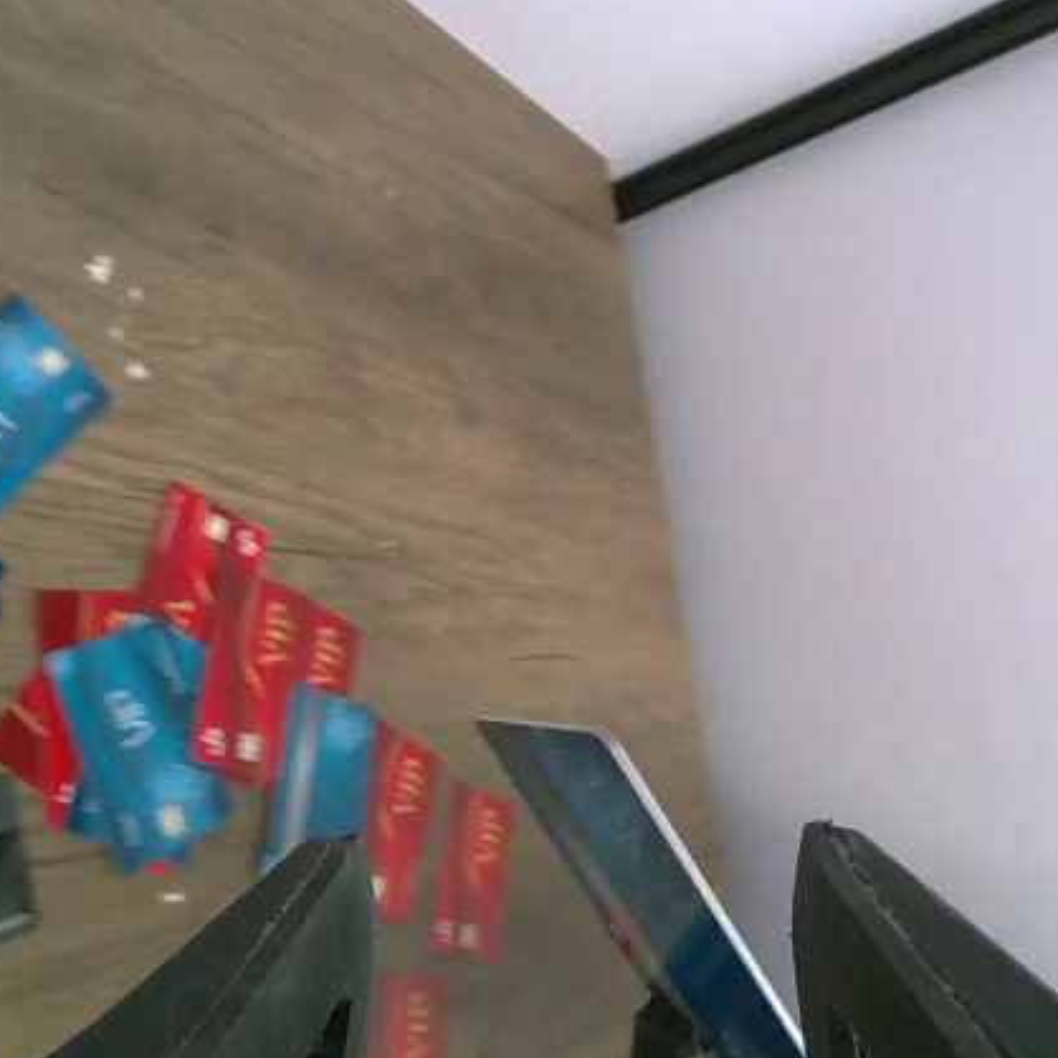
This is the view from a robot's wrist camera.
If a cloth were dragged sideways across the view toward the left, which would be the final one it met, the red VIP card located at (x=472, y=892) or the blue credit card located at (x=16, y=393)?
The blue credit card.
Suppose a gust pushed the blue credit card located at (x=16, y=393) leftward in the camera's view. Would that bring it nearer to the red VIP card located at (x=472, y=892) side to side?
No.
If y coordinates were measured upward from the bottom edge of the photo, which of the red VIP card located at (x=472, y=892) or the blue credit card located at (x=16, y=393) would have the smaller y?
The red VIP card.
